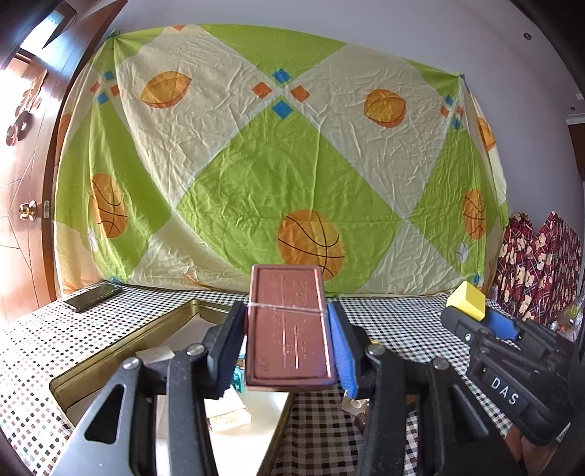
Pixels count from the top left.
Q1. Between the spot at pixel x=142, y=168 and the spot at pixel x=471, y=301, which is at greater depth?
A1. The spot at pixel x=142, y=168

Q2. Tell me how far into the scene the spot at pixel x=344, y=426 sits, measured from the camera.
A2. 0.167 m

Q3. What's farther from the viewpoint: the spot at pixel x=253, y=291 or the spot at pixel x=121, y=311?
A3. The spot at pixel x=121, y=311

Q4. how far is it the spot at pixel x=142, y=168 to the spot at pixel x=214, y=156
A4. 0.188 m

Q5. which is deeper the spot at pixel x=214, y=156 or the spot at pixel x=171, y=320
A5. The spot at pixel x=214, y=156

Q6. Using depth, how far is the spot at pixel x=121, y=311 from the spot at pixel x=471, y=301?
A6. 0.521 m

